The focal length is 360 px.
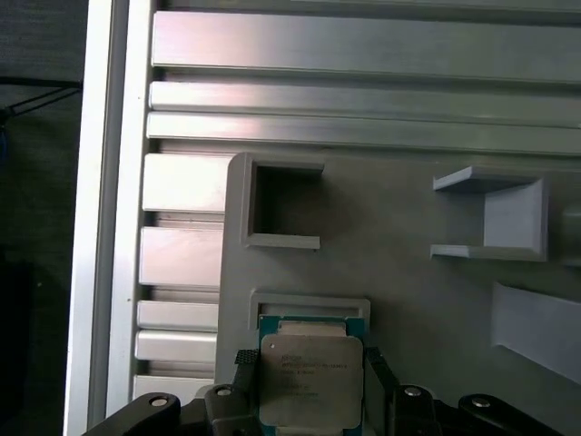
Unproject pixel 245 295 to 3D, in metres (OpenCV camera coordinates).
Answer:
(-0.022, 0.038, 0.185)

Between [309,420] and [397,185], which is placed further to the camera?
[397,185]

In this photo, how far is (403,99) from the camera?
0.645 feet

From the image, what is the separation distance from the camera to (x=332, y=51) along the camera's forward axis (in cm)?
19.7

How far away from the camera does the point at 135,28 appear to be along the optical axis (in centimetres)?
19.8

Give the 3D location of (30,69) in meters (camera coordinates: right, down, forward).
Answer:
(-0.787, -0.464, 1.086)

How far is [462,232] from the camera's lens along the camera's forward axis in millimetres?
186

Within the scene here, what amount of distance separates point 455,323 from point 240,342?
0.11 m

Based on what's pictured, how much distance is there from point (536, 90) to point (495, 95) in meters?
0.02

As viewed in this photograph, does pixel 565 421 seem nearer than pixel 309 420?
No

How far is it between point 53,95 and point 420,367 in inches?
45.38

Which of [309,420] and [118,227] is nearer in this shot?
[309,420]

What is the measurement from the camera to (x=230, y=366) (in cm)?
18.3

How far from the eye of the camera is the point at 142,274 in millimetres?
194

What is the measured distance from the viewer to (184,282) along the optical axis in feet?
0.64

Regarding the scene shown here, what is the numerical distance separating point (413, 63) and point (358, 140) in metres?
0.05

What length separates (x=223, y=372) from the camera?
183 millimetres

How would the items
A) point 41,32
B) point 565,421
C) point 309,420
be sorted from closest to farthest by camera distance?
point 309,420 → point 565,421 → point 41,32

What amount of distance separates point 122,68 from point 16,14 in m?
1.29

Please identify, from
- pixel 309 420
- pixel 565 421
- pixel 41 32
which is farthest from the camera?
pixel 41 32

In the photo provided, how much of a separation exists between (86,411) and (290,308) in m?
0.13

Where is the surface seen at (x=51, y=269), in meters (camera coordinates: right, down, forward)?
(-0.694, 0.139, 1.042)

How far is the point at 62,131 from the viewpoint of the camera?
106.8 centimetres
